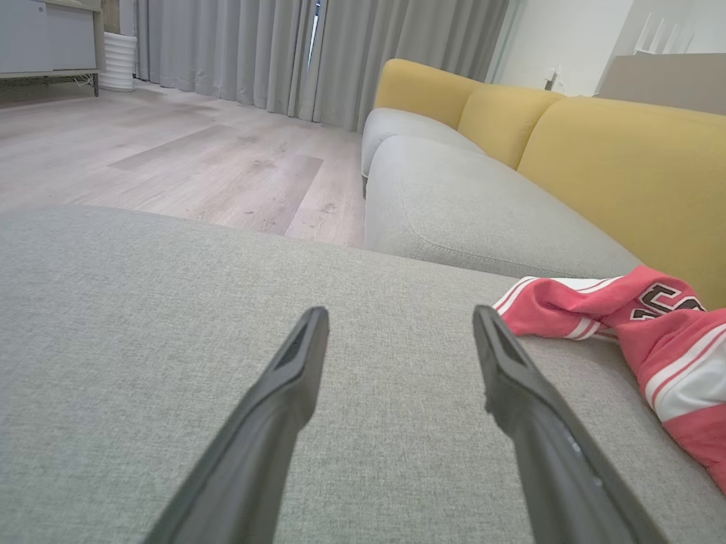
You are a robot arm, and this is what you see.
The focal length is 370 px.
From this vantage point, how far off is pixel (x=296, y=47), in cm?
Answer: 323.3cm
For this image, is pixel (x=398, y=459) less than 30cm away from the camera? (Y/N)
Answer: Y
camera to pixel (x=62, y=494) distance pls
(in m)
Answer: 0.147m
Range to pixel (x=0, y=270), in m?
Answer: 0.263m
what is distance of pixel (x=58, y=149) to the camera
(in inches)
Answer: 60.2in
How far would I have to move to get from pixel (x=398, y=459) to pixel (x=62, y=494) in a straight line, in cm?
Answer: 14.1cm
